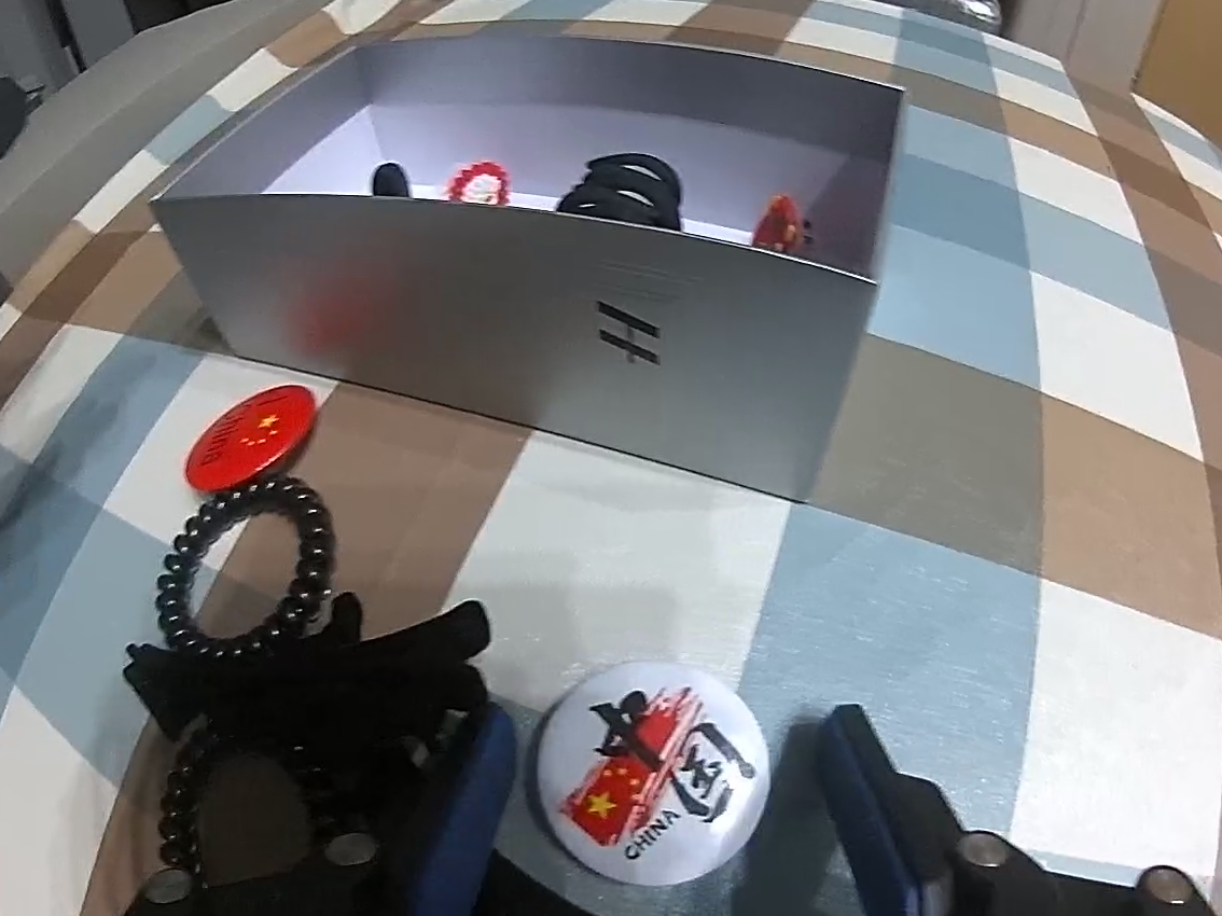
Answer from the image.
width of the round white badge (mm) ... 42
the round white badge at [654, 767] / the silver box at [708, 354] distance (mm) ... 75
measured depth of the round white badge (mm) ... 114
